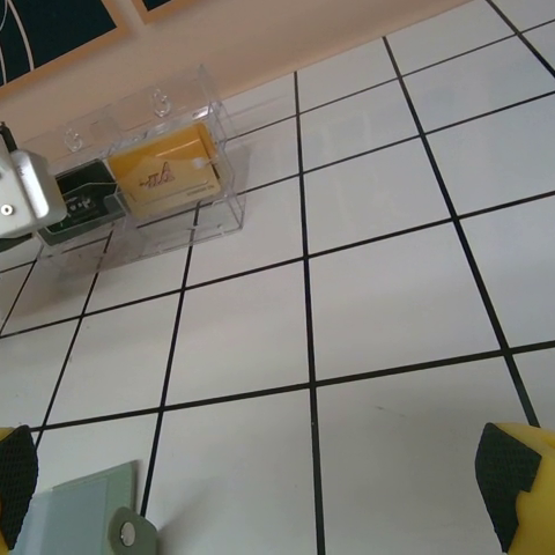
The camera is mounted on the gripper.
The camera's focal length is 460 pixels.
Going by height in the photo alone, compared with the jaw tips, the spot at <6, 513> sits lower.
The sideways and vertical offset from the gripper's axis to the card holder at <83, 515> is 4 inches to the left and 6 inches down.
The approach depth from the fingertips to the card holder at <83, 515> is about 4 inches.
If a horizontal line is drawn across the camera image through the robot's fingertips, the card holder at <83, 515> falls below it.
